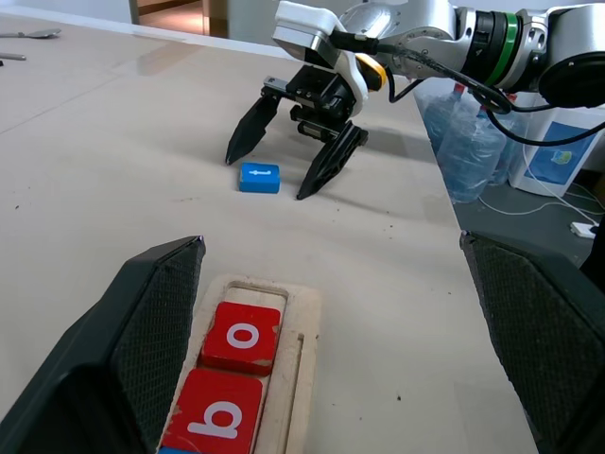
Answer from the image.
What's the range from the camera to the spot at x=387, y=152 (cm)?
The spot at x=387, y=152 sits about 37.9 cm away.
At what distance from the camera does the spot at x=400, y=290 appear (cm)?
Roughly 21.9 cm.
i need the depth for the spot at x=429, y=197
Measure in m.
I'd estimate 0.316 m.
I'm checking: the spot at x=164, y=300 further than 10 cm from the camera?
no
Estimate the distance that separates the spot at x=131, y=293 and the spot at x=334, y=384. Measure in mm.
~123 mm
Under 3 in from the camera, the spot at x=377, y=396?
no
